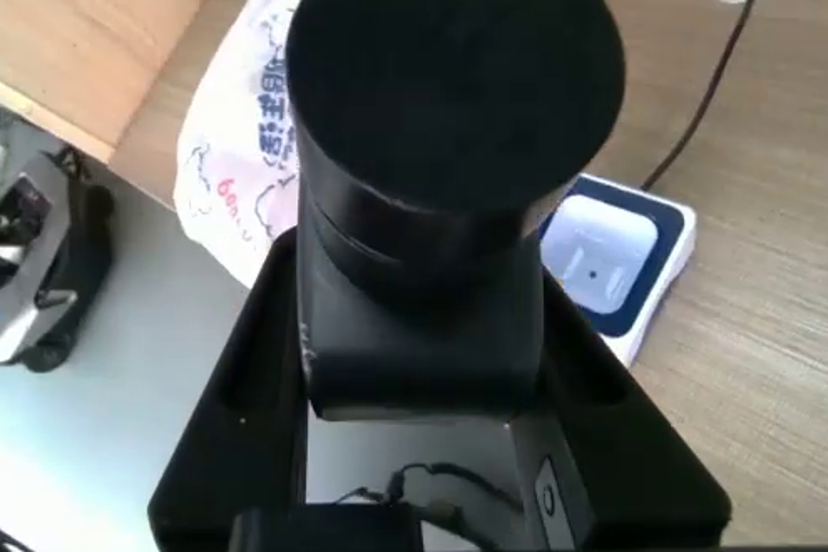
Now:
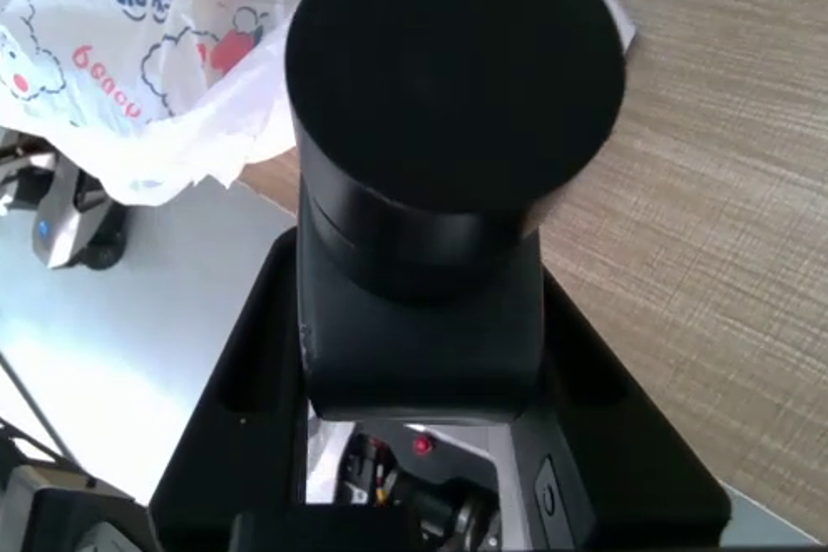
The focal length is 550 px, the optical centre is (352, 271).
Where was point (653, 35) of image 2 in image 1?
[705, 251]
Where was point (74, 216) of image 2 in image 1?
[30, 312]
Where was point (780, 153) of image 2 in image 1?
[803, 346]
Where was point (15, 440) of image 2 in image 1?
[7, 546]
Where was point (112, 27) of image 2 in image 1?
[249, 169]
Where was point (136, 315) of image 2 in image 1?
[70, 424]
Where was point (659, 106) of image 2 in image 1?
[712, 301]
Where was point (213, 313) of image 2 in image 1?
[163, 431]
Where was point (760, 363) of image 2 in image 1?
[804, 503]
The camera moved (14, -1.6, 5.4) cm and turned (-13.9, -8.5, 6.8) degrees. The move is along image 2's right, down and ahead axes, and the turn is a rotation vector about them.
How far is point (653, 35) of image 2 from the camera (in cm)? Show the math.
In image 1: (705, 251)
Lens distortion: small
With the camera's turn undone = (705, 251) rotated by (13.9, 8.5, -6.8) degrees = (843, 47)
Shift in x = 843 - 653 = 190 px
Pixels from centre = 843 - 352 = 491 px
Depth = (focal length * move right - pixels from centre * move ahead) / shift = (550 * 14 - 491 * 5.4) / 190 = (7700 - 2651.4) / 190 = 5048.6 / 190 = 26.6 cm
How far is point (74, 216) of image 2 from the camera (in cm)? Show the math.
In image 1: (30, 312)
Lens distortion: small
With the camera's turn undone = (30, 312) rotated by (13.9, 8.5, -6.8) degrees = (130, 211)
Shift in x = 130 - 74 = 56 px
Pixels from centre = 130 - 352 = -222 px
Depth = (focal length * move right - pixels from centre * move ahead) / shift = (550 * 14 - (-222) * 5.4) / 56 = (7700 - (-1198.8)) / 56 = 8898.8 / 56 = 158.9 cm
